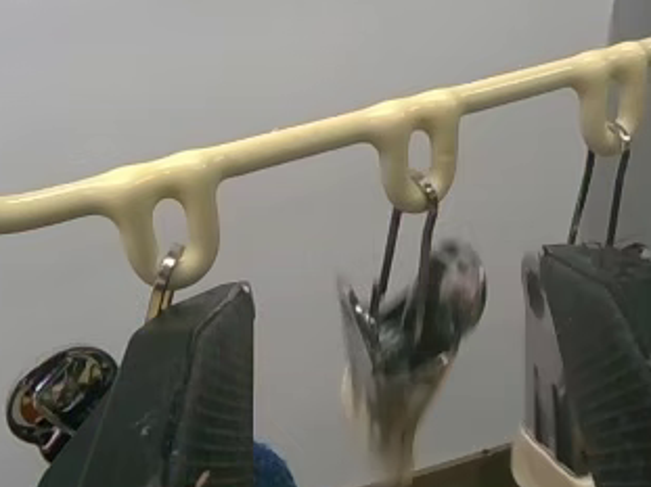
- nearer the camera, the spot at (601, 350) or the spot at (254, 145): the spot at (601, 350)
- nearer the camera, the spot at (149, 350) or the spot at (407, 122): the spot at (149, 350)
- nearer the camera, the spot at (82, 187) or the spot at (601, 19): the spot at (82, 187)
- distance between the spot at (82, 187) and the spot at (570, 26): 0.772 m
- the spot at (570, 26) observed depth: 0.819 m
